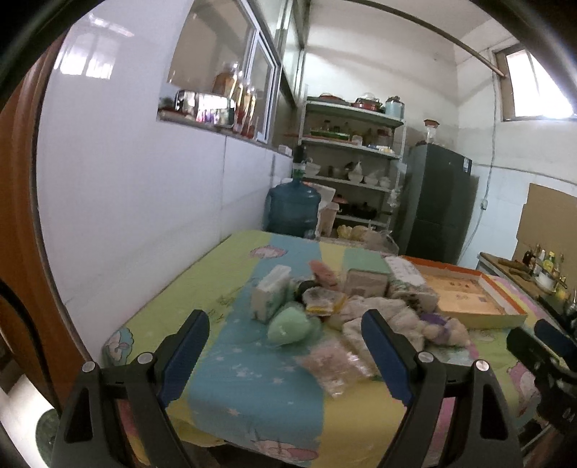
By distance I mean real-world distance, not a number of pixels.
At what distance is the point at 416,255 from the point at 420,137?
1363 mm

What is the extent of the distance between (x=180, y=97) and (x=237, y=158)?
285 mm

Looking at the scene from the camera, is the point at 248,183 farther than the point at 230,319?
Yes

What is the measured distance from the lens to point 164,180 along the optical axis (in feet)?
0.94

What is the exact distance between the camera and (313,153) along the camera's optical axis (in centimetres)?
213.0

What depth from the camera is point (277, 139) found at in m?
1.73

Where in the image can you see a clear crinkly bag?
[335, 364]

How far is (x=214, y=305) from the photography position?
298 mm

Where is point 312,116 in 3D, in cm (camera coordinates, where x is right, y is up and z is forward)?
(27.6, 143.7, 202.8)

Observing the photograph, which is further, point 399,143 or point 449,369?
point 399,143

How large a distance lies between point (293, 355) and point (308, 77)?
8.726 ft

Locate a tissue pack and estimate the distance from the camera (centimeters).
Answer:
(271, 295), 26.3 centimeters

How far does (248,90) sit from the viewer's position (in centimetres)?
51.6

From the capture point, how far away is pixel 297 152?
1.03 meters

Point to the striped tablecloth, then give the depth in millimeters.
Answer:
(252, 388), 182 millimeters

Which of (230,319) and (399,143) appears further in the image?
(399,143)

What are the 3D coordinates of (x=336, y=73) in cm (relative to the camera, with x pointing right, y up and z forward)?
(55.4, 198.3, 182.5)

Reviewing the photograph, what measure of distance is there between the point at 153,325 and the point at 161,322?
13mm

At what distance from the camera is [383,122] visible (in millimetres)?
1832

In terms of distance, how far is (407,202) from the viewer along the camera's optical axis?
6.452 feet
